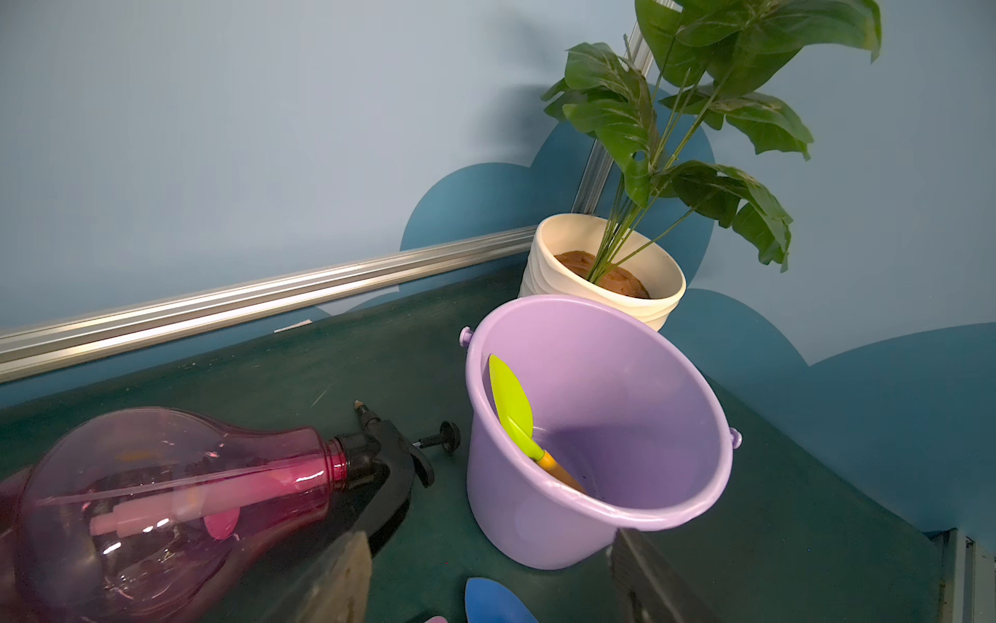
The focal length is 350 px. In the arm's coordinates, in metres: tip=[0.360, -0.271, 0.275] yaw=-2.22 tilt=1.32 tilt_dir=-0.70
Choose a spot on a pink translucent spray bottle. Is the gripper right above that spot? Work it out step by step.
Pink translucent spray bottle: at (161, 496)
Spot straight below the gripper: below the image
Offset right in the image ≈ -0.173 m
Offset up in the image ≈ 0.059 m
Image right, in the arm's axes = (cos(yaw), sin(yaw)) = (cos(-2.22), sin(-2.22)) = (-0.605, -0.797)
Image up, in the arm's axes = (-sin(yaw), cos(yaw)) = (0.797, -0.605)
Move = offset right × image right + offset up × image up = -0.173 × (-0.605, -0.797) + 0.059 × (0.797, -0.605) = (0.152, 0.102) m
Target = tip + move = (0.360, -0.271) + (0.152, 0.102) = (0.512, -0.169) m
Length of the move = √(0.152² + 0.102²) = 0.183 m
Lined up (within 0.02 m)? 0.183 ≥ 0.02, so no
